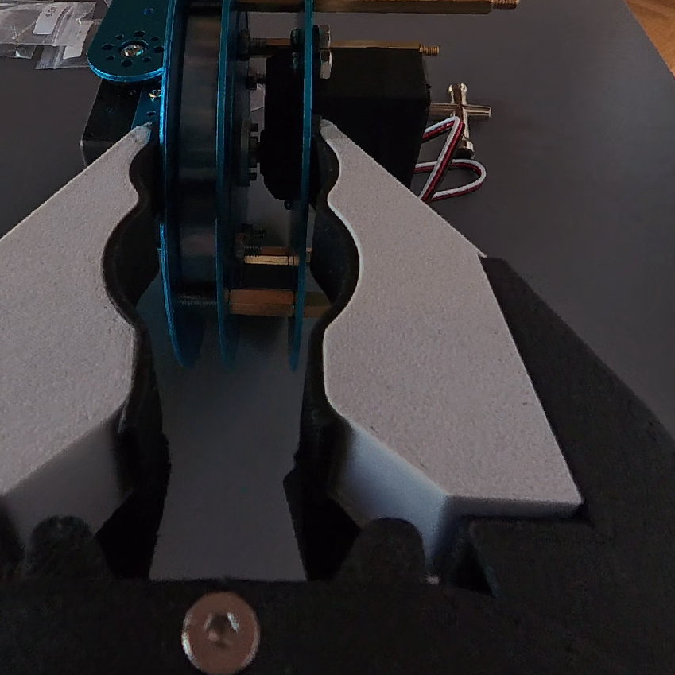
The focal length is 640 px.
Compute the norm of the vector from pixel (x=106, y=316) to the blue disc assembly near (x=226, y=126). Use a full sentence.
The actual distance between pixel (x=106, y=316) and the blue disc assembly near (x=226, y=126) is close to 0.055 m.

How far away from the viewer does the blue disc assembly near (x=226, y=126) sit? Use a full sentence.
The picture puts the blue disc assembly near (x=226, y=126) at a depth of 0.120 m.

Which is nearer in depth, the worktop near (x=623, y=253) or pixel (x=110, y=349)? Use a full sentence.
In the comparison between the worktop near (x=623, y=253) and pixel (x=110, y=349), the closer to the camera is pixel (x=110, y=349).

Pixel (x=626, y=31) or pixel (x=589, y=236), which one's closer? Use a full sentence.
Of pixel (x=589, y=236) and pixel (x=626, y=31), the shallower in depth is pixel (x=589, y=236).

Order pixel (x=359, y=336) and pixel (x=237, y=478) by distance to the camera: which is closest? Use a full sentence.
Comparing pixel (x=359, y=336) with pixel (x=237, y=478), the nearer to the camera is pixel (x=359, y=336).

Give me the range from the camera to pixel (x=472, y=454). Use a full sentence.
Pixel (x=472, y=454) lies at roughly 0.075 m from the camera.

How far into the scene is pixel (x=106, y=316), counting from the camera? Use a full sentence.
From the look of it, pixel (x=106, y=316) is 0.082 m from the camera.

Distance between the worktop near (x=623, y=253) and pixel (x=589, y=236) please
Use a full sentence.
The distance of the worktop near (x=623, y=253) from pixel (x=589, y=236) is about 0.012 m.

